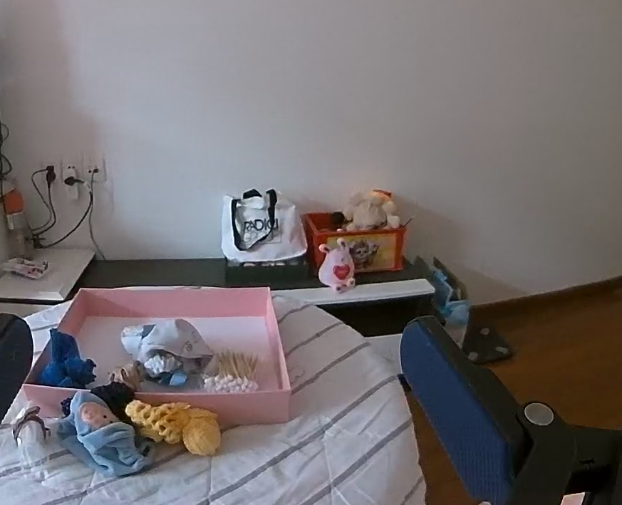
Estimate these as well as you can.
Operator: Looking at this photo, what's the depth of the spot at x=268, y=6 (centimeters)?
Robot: 140
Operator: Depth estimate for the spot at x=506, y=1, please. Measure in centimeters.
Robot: 157
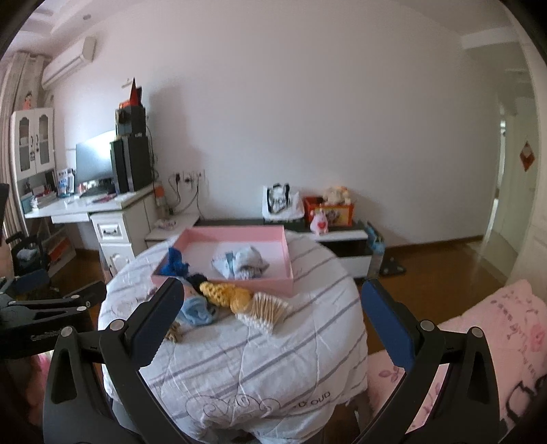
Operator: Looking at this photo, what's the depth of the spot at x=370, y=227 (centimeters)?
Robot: 155
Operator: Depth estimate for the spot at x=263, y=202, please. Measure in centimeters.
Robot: 154
